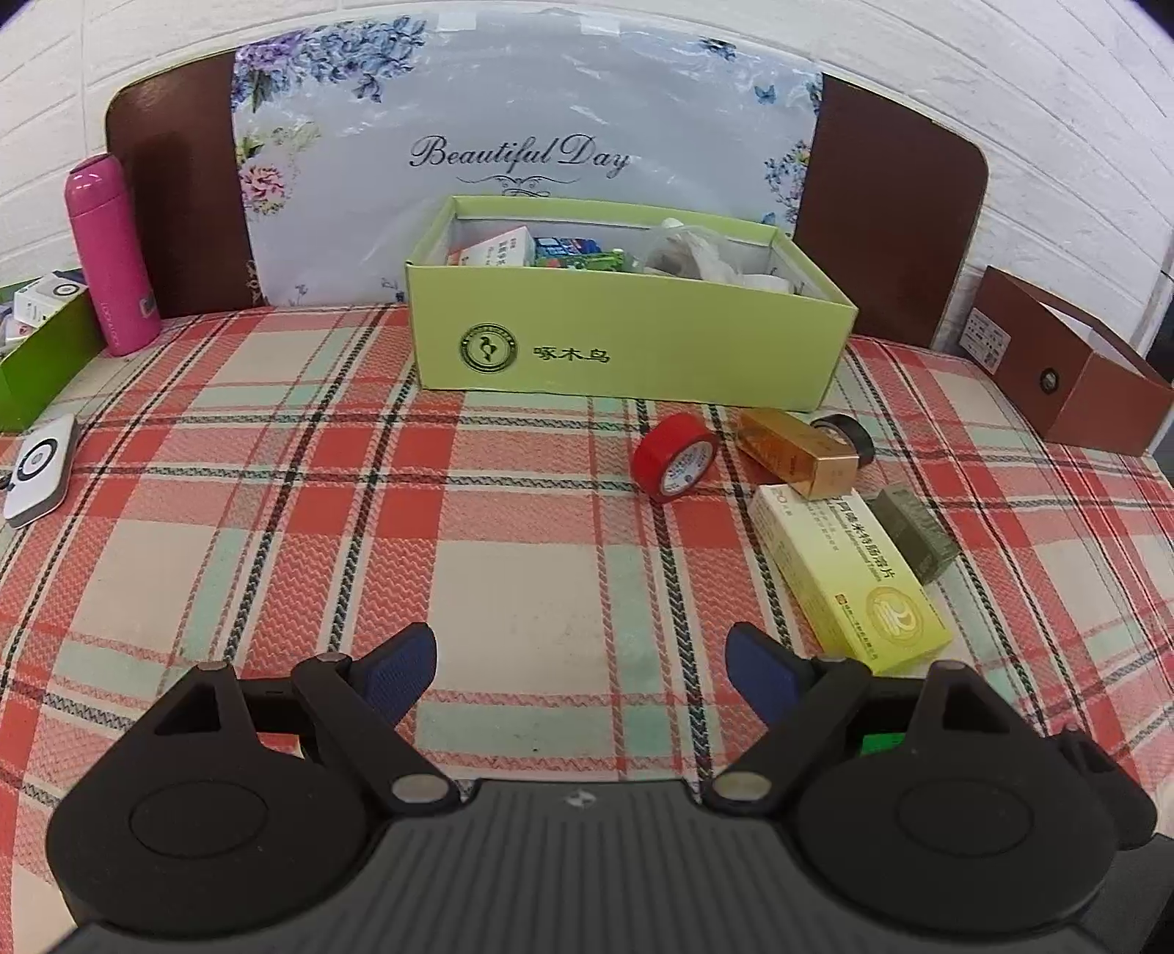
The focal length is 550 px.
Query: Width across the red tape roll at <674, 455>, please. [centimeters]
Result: Maybe 4.6 centimeters.
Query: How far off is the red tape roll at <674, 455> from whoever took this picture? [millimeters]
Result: It's roughly 265 millimeters from the lens.
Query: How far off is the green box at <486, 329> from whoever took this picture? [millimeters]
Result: Roughly 311 millimeters.
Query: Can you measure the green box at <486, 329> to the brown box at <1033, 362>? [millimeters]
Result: Estimated: 520 millimeters.
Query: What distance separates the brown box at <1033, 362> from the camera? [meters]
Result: 0.394 meters or so.
